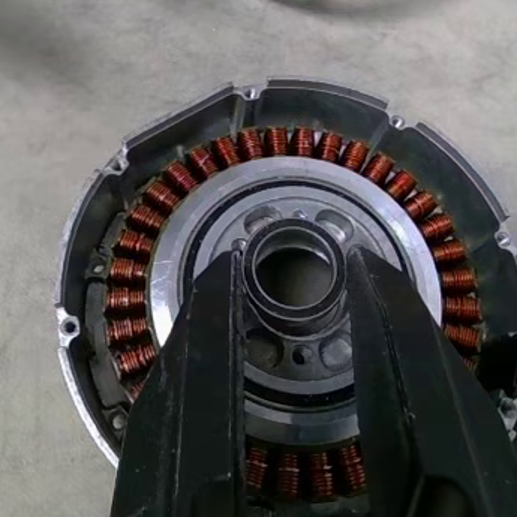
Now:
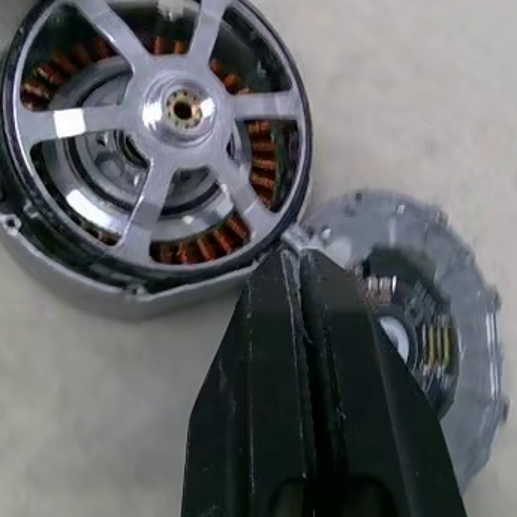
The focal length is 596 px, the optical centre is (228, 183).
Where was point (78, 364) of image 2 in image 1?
hidden
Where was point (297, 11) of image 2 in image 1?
out of view
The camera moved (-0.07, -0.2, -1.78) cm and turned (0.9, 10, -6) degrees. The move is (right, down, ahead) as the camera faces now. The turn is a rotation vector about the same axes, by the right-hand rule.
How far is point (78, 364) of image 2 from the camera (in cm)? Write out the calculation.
Same point in image 1: hidden, so can't triangulate
Depth by eye ≈ 12.4 cm
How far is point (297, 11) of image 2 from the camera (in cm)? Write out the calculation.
Same point in image 1: out of view, so can't triangulate
Depth by eye ≈ 18.4 cm
